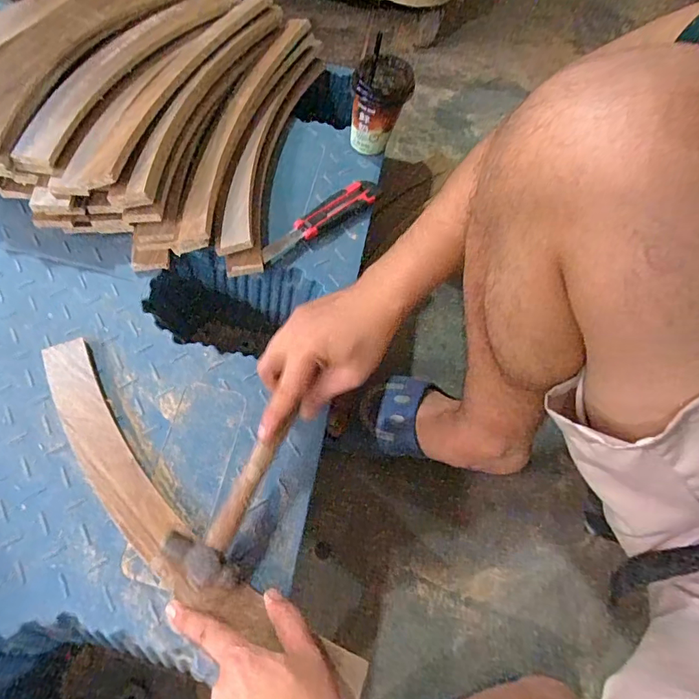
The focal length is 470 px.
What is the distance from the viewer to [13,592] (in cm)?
40.5

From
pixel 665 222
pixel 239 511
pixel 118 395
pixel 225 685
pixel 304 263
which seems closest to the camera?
pixel 665 222

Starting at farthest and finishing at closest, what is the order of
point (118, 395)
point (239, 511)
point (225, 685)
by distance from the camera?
point (118, 395)
point (239, 511)
point (225, 685)

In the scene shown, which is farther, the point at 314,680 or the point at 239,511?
the point at 239,511

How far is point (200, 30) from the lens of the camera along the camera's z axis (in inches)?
24.26

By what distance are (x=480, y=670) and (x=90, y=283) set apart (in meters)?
0.628

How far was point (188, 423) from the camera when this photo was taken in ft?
1.608

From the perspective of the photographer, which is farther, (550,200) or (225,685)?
(225,685)

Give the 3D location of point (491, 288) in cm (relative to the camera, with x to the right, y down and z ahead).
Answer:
(9.6, -4.5, 34.0)

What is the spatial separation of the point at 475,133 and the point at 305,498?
78.3 centimetres

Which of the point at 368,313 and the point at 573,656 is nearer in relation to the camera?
the point at 368,313

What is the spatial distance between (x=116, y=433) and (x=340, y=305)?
26.5 cm

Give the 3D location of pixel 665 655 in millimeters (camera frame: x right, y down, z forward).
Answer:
(213, 208, 377)

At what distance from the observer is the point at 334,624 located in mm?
562

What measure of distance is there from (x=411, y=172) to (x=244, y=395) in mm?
544

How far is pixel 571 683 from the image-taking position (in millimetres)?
584

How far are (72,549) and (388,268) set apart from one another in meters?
0.397

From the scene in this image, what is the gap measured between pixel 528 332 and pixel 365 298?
0.502ft

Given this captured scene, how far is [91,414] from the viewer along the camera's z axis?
0.464 m

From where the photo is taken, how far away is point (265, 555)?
0.453 meters

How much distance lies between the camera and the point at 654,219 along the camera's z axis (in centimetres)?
24.2

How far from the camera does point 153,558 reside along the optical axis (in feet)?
1.380

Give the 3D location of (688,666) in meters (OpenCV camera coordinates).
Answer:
(0.215, 0.203, 0.357)
